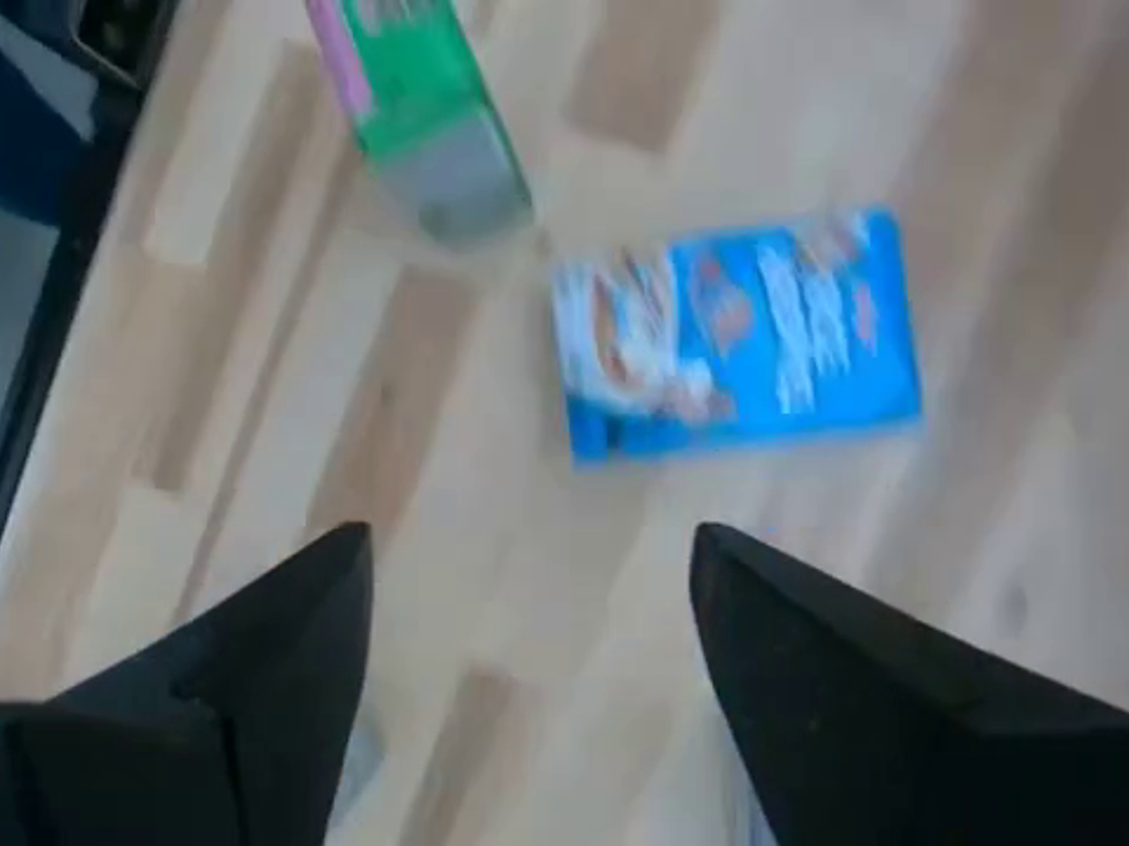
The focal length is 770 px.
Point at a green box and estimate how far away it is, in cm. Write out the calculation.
Location: (410, 97)
Edge pixels: (353, 138), (484, 84)
Size in pixels = √((484 − 353)² + (138 − 84)²) = 142 px
Actual size ≈ 3.9 cm
Distance = focal length × actual size ÷ size in pixels = 770 × 3.9 ÷ 142 = 21.1 cm
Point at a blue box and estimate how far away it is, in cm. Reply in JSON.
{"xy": [739, 341], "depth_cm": 26.6}
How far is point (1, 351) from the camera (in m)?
1.224
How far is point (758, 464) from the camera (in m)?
0.307
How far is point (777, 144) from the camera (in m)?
0.303
